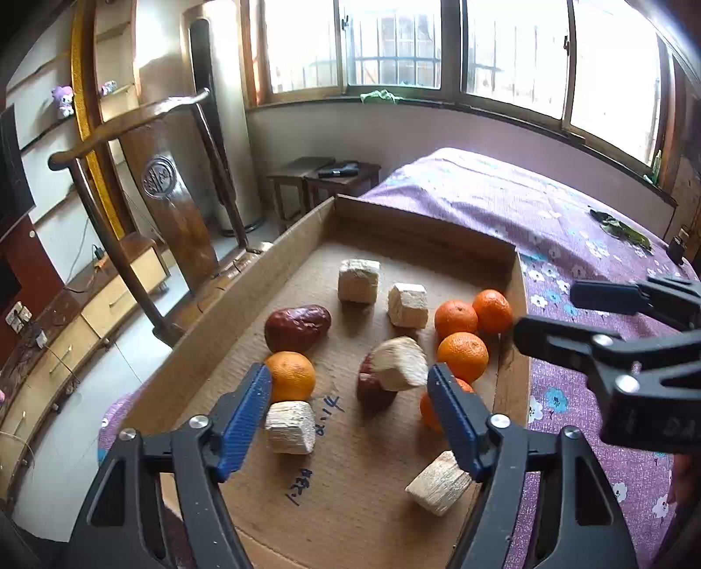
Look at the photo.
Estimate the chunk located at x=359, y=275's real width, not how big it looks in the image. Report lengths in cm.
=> 2.9 centimeters
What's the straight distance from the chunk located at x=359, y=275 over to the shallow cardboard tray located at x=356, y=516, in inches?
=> 6.3 inches
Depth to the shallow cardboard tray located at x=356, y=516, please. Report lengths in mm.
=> 110 millimeters
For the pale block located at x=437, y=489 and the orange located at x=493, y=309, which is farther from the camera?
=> the orange
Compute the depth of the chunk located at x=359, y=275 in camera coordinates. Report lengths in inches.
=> 7.7 inches
